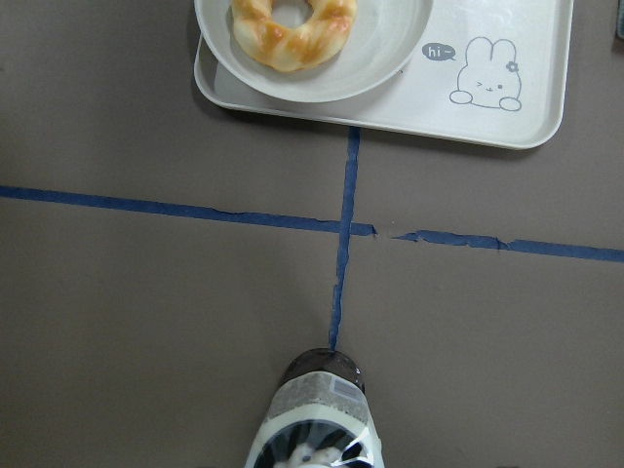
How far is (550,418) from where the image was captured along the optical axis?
0.354m

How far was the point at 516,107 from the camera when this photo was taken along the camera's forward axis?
381 mm

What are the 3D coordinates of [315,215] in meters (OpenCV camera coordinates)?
(0.002, -0.014, 0.379)

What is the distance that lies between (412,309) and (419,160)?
125 millimetres

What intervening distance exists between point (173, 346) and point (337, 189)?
0.189 metres

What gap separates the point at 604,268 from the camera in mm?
366

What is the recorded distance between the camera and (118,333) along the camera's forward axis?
37.4 cm

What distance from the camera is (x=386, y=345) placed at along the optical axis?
36.5cm

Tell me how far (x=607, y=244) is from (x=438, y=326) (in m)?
0.155

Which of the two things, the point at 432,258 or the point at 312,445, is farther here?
the point at 432,258

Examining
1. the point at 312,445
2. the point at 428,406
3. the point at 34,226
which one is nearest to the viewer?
the point at 312,445

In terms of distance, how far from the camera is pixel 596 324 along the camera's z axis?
0.361 meters

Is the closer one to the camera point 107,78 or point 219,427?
point 219,427

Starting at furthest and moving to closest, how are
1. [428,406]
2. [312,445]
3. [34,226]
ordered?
[34,226]
[428,406]
[312,445]

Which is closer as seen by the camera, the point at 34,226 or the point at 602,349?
the point at 602,349

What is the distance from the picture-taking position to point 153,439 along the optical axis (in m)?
0.364

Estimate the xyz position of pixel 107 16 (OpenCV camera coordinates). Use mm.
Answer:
(-186, -196, 407)

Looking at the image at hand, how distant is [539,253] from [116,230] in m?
0.353

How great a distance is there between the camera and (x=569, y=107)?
382 mm

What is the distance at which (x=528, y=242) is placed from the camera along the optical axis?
370mm

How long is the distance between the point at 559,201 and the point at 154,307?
13.66 inches

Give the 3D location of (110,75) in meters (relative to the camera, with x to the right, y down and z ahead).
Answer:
(-0.180, -0.139, 0.400)

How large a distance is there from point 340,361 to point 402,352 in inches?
2.31
